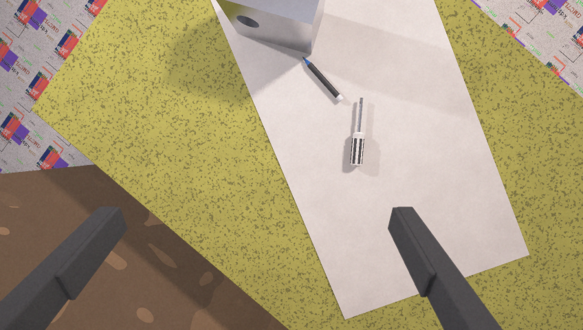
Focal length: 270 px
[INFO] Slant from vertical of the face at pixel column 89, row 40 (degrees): 90 deg
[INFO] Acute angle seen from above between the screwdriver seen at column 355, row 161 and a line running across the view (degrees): 86 deg
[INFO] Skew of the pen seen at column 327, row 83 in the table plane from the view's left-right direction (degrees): 48 deg
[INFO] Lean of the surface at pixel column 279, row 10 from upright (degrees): 90 deg
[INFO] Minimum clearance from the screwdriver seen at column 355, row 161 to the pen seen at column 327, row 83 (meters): 0.025 metres
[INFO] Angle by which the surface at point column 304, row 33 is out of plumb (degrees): 0 deg
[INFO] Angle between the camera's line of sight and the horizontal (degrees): 84 deg
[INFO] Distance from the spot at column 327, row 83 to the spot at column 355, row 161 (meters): 0.127 metres
